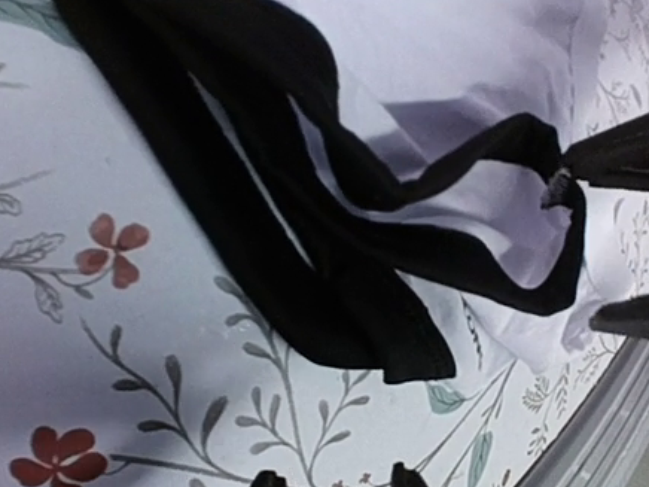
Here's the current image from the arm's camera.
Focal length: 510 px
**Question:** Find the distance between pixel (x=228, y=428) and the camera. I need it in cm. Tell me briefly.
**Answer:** The photo places pixel (x=228, y=428) at a depth of 11.4 centimeters.

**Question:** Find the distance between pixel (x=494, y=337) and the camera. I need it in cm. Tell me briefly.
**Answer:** The photo places pixel (x=494, y=337) at a depth of 17.5 centimeters.

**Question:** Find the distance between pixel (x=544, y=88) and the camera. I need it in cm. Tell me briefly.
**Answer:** The photo places pixel (x=544, y=88) at a depth of 17.2 centimeters.

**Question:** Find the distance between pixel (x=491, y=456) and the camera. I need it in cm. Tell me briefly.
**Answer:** The photo places pixel (x=491, y=456) at a depth of 19.4 centimeters.

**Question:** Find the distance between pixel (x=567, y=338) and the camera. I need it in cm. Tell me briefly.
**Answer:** The photo places pixel (x=567, y=338) at a depth of 20.2 centimeters.

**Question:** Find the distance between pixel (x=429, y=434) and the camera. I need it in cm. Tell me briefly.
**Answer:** The photo places pixel (x=429, y=434) at a depth of 16.3 centimeters.

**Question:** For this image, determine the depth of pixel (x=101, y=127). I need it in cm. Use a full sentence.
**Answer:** Seen from the camera, pixel (x=101, y=127) lies at a depth of 9.1 centimeters.

